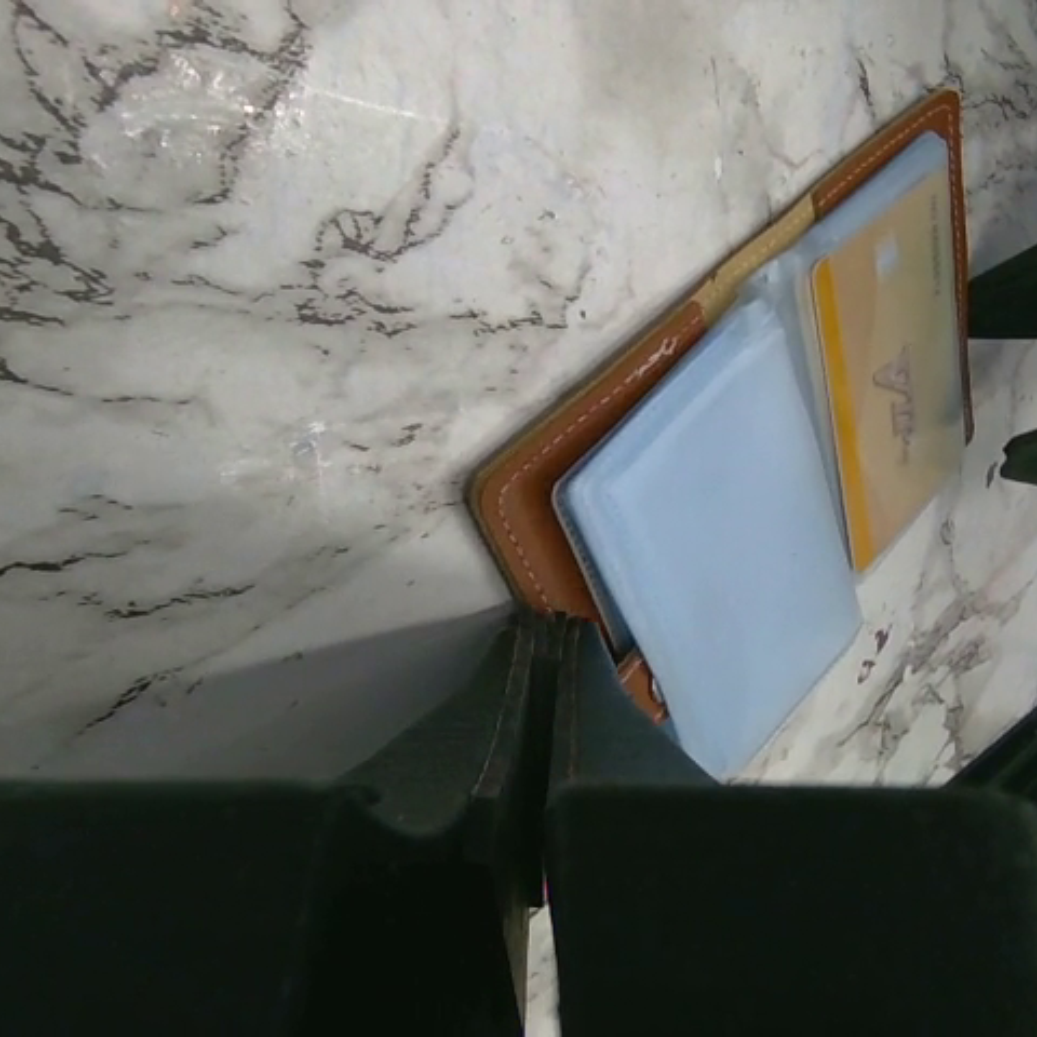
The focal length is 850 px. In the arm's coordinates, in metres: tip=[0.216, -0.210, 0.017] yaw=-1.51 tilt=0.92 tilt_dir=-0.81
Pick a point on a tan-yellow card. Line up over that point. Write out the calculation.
Tan-yellow card: pixel (882, 286)
Going straight down, the gripper lands at: (526, 624)
Offset right in the picture ~ 0.094 m
Offset up in the picture ~ 0.056 m
Picture right, in the arm's axes = (cos(yaw), sin(yaw)) = (cos(-1.51), sin(-1.51)) = (0.061, -0.998)
Picture up, in the arm's axes = (-sin(yaw), cos(yaw)) = (0.998, 0.061)
Move = offset right * picture right + offset up * picture up = 0.094 * (0.061, -0.998) + 0.056 * (0.998, 0.061) = (0.062, -0.090) m
New position = tip + move = (0.216, -0.210) + (0.062, -0.090) = (0.278, -0.300) m
Length of the move = sqrt(0.062**2 + (-0.090)**2) = 0.109 m
Lined up to begin with (within 0.02 m)? 0.109 >= 0.02, so no
